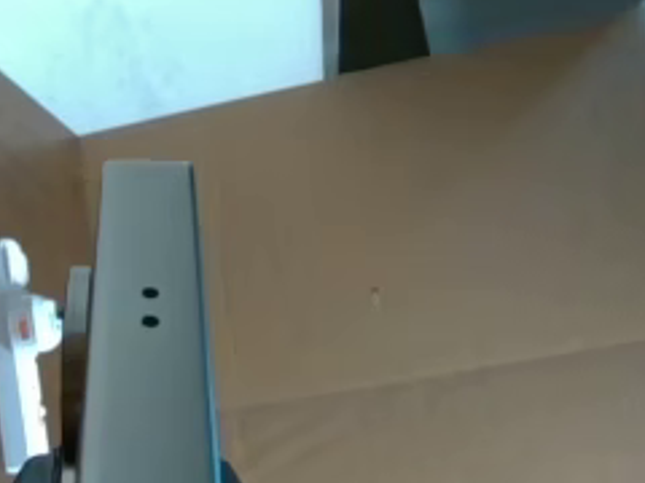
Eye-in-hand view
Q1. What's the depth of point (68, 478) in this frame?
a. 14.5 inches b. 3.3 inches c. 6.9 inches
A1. b. 3.3 inches

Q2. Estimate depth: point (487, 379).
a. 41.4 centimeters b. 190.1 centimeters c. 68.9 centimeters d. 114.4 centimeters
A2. d. 114.4 centimeters

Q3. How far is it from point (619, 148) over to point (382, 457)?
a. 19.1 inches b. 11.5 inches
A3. a. 19.1 inches

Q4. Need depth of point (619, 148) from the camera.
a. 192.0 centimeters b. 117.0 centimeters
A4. b. 117.0 centimeters

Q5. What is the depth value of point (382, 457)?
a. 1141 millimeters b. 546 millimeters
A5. a. 1141 millimeters

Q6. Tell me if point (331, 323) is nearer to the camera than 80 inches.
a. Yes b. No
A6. a. Yes

